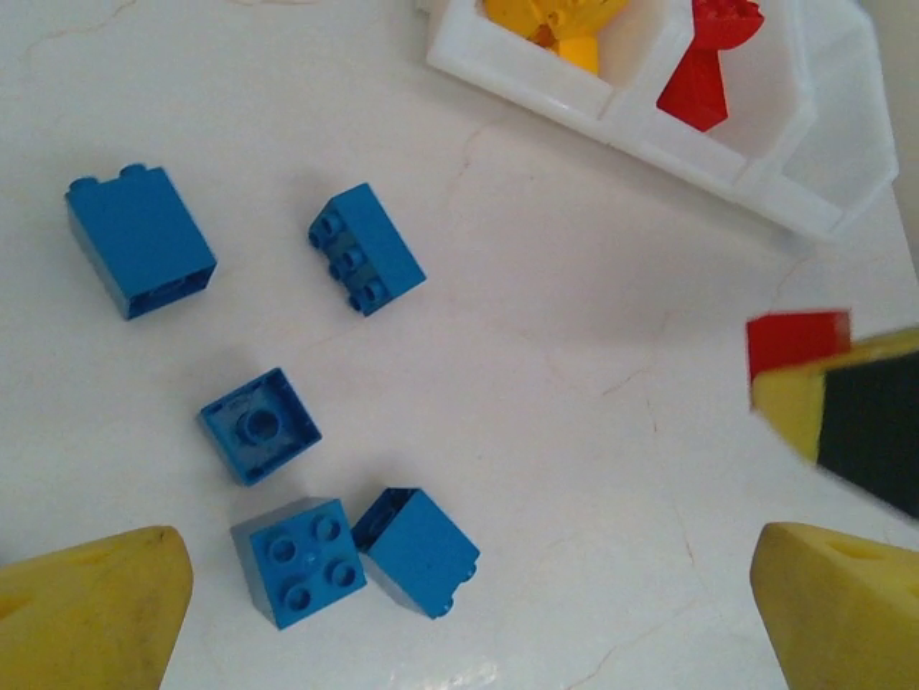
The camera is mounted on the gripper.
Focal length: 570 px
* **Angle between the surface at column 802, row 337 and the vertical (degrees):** 31
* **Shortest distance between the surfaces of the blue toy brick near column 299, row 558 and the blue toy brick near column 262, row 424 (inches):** 0.4
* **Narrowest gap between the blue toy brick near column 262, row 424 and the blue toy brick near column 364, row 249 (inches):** 1.8
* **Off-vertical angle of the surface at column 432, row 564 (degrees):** 90
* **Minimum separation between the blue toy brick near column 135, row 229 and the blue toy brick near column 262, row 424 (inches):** 1.6
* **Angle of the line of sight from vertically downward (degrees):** 33
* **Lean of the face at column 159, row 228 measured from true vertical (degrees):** 90
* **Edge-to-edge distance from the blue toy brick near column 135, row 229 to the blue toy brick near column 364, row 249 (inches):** 1.7
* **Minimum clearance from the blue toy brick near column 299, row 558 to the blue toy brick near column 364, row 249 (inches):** 3.1
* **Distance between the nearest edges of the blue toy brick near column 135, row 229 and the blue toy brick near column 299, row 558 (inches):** 3.2
